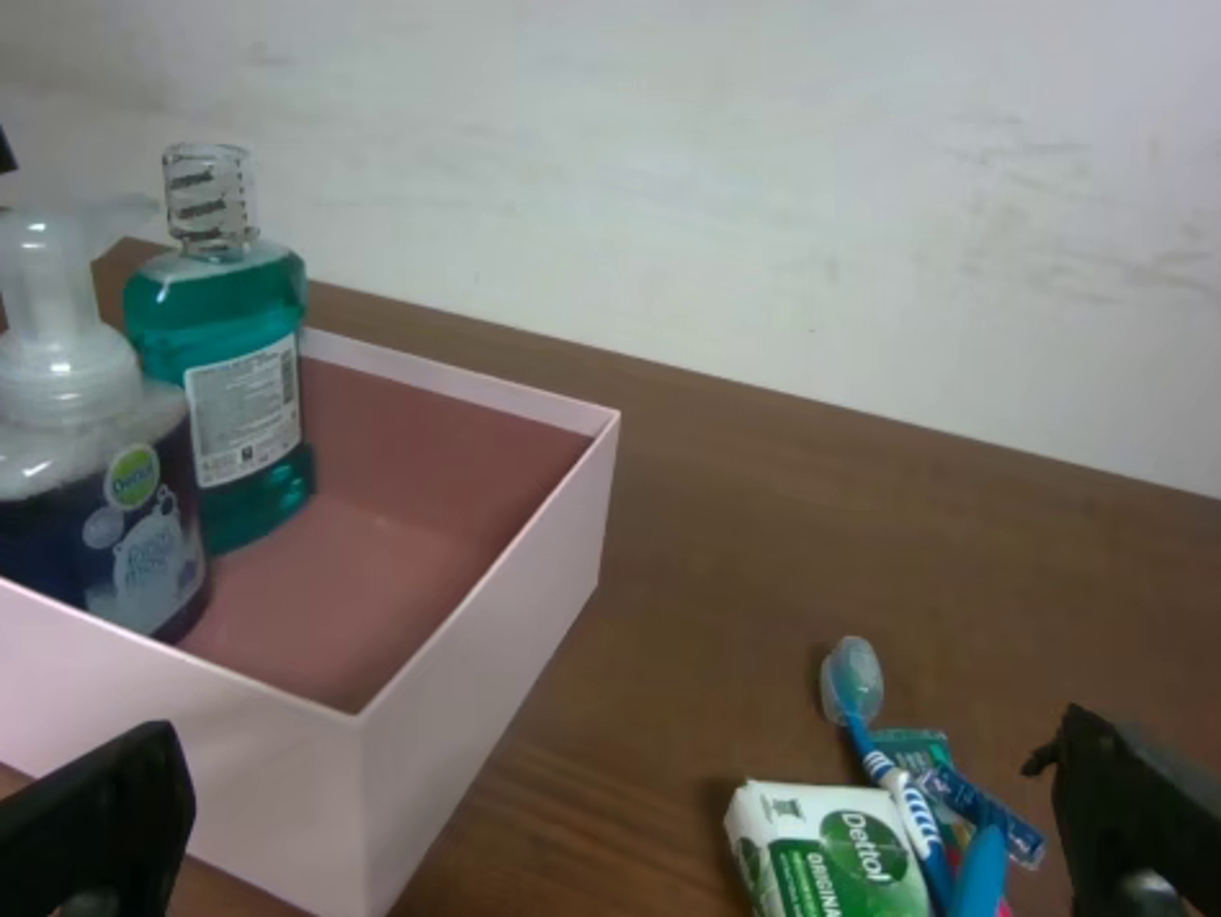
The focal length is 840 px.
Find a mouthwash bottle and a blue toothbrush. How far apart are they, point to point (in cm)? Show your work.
Mouthwash bottle: at (217, 294), depth: about 32.4 cm
Blue toothbrush: at (851, 678), depth: about 32.8 cm
Difference in the image plane: about 29.0 cm
Depth difference = 32.8 - 32.4 = 0.4 cm
Straight-line distance = sqrt(difference in the image plane^2 + depth difference^2) = sqrt(29.0^2 + 0.4^2) = 29.0 cm
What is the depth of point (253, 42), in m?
0.639
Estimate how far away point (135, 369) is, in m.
0.284
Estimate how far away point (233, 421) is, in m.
0.352
